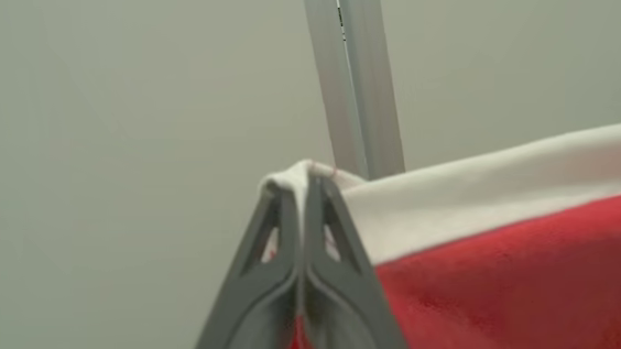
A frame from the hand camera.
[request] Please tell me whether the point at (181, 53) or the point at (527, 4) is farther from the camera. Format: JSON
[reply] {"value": "point at (527, 4)"}
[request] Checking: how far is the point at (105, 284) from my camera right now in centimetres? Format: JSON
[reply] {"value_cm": 47}
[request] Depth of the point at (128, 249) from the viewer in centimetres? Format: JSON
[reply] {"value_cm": 47}
